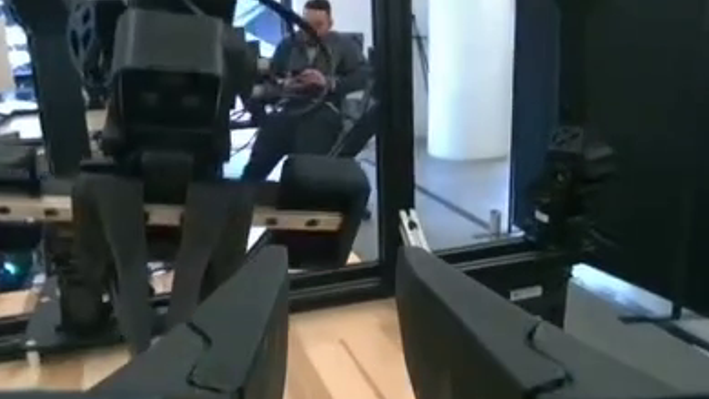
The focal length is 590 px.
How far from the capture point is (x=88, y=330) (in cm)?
61.2

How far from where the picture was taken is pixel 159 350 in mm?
67

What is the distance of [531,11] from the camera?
2.80 m

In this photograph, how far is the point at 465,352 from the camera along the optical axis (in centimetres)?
7.7

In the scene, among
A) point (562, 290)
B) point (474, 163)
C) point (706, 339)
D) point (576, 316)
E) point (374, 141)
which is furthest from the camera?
point (474, 163)

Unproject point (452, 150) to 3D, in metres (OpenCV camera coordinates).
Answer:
(0.683, -0.353, 4.270)

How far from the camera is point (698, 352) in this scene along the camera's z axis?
219.8 centimetres

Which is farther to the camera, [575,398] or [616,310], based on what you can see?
[616,310]

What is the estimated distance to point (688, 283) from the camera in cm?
235.5

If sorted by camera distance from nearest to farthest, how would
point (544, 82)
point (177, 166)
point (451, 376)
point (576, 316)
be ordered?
1. point (451, 376)
2. point (177, 166)
3. point (576, 316)
4. point (544, 82)

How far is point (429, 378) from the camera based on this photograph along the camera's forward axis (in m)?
0.09

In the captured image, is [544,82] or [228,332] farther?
[544,82]

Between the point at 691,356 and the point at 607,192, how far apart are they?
5.503ft

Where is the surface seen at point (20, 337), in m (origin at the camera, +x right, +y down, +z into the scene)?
(-0.357, 0.149, 0.602)

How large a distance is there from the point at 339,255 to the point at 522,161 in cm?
290.8

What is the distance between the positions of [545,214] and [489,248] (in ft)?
0.28

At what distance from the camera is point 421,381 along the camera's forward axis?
95mm

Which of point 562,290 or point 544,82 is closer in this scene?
point 562,290

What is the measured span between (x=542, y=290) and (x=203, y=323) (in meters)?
0.77

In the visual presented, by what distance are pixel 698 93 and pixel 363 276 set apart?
1.87 metres

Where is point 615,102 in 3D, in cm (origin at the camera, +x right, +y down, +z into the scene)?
(103.0, -38.8, 245.1)

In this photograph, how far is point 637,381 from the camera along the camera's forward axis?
65 millimetres

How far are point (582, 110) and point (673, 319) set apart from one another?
6.487 ft
